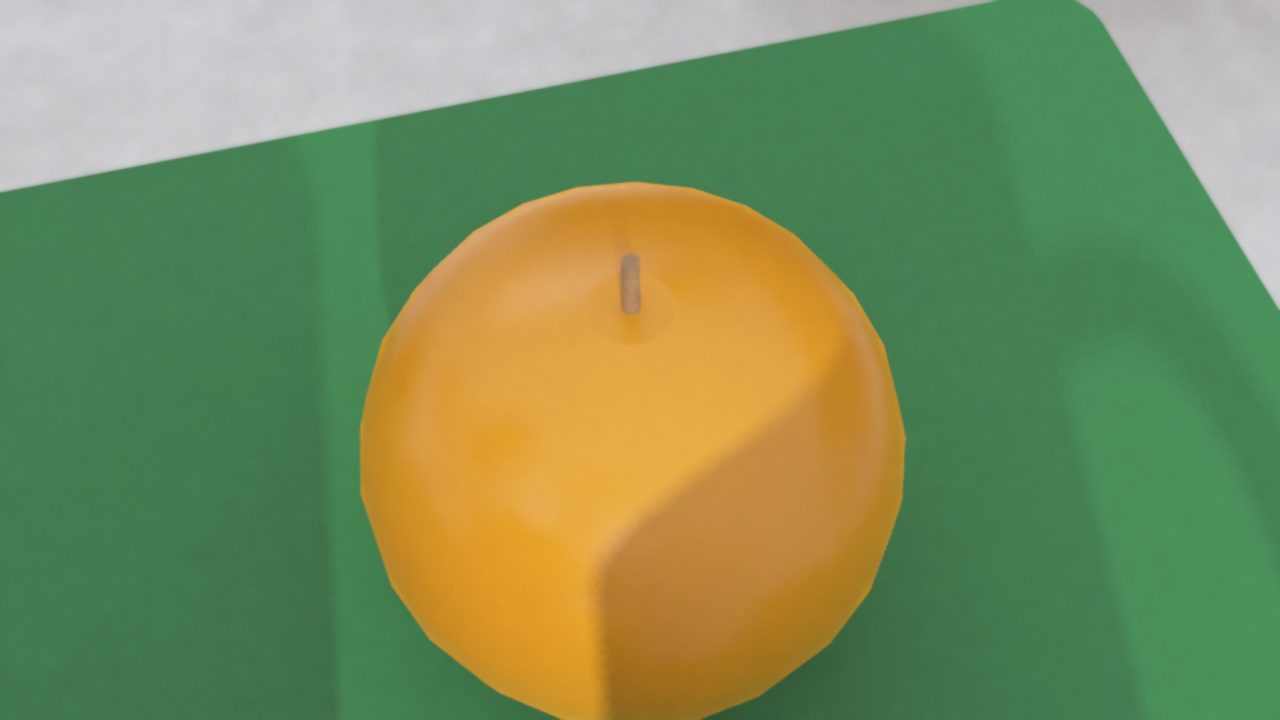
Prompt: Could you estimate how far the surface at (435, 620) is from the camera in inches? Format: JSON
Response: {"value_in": 8.2}

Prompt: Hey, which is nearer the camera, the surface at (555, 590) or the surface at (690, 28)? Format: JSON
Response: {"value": "surface at (555, 590)"}

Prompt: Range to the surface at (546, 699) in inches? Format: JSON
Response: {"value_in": 8.2}

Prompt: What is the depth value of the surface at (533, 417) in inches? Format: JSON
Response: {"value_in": 7.5}

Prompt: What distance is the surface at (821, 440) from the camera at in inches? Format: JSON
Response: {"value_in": 7.7}

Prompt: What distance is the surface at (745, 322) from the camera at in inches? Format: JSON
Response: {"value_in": 7.8}

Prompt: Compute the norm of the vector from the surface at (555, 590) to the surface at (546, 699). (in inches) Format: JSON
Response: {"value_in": 1.0}

